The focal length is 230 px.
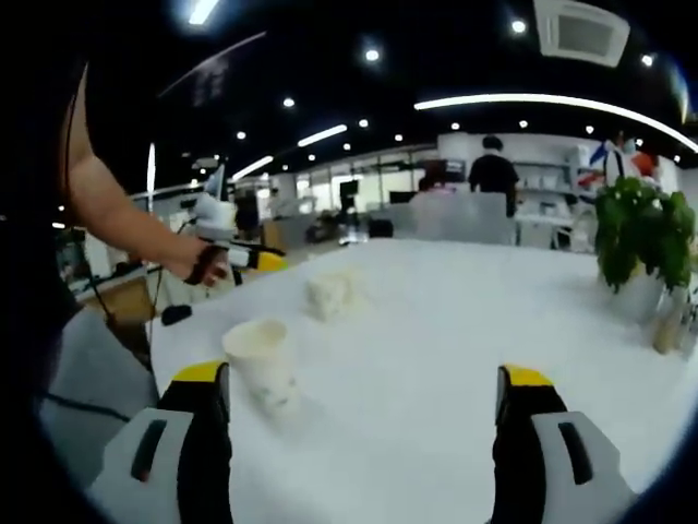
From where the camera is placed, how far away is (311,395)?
0.808 ft

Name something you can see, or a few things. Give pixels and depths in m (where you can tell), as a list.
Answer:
- plant (644, 235)
- single cup (260, 357): 0.181 m
- blurred cup group (329, 293): 0.415 m

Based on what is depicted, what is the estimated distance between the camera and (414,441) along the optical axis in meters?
0.17

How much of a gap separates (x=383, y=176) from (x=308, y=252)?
8.632ft

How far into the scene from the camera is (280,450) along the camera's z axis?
16.5 centimetres

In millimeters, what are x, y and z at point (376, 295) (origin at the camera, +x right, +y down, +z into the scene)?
(40, 69, 542)

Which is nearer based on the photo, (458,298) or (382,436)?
(382,436)

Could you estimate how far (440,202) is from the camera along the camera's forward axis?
1128 mm

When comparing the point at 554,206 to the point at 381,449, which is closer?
the point at 381,449

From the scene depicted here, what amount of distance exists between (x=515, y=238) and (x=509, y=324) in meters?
2.46

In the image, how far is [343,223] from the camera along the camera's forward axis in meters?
5.55

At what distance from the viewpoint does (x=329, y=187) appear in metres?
5.45

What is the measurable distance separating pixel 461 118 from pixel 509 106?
1166 millimetres

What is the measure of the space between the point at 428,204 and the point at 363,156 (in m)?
4.79

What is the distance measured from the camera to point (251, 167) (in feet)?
16.69

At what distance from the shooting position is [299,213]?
18.058ft

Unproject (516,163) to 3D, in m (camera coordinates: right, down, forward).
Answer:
(3.203, -2.106, 3.579)

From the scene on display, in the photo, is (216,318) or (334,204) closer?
(216,318)
